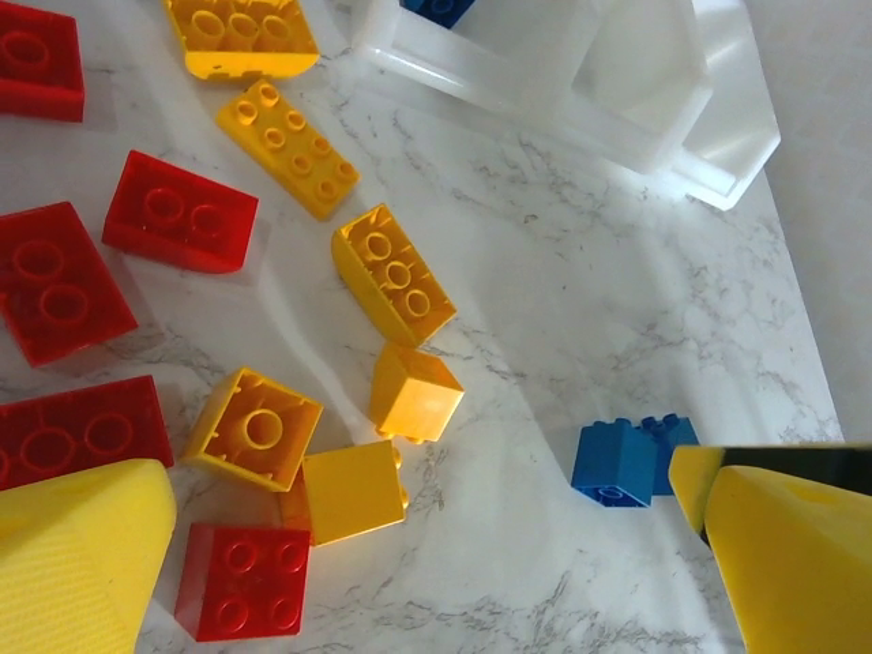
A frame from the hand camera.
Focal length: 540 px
If I'm facing the camera, should I look to my left or right of the blue lego at <616, 459> to find the yellow lego at <265, 126>? right
If sunlight bounced off a mirror at the blue lego at <616, 459> and landed on the yellow lego at <265, 126>, which way in the frame would the reflected light travel, right or left? left
Pushing a blind up over this picture from the bottom, which disappears first: the blue lego at <616, 459> or the long red lego at <173, 217>? the blue lego
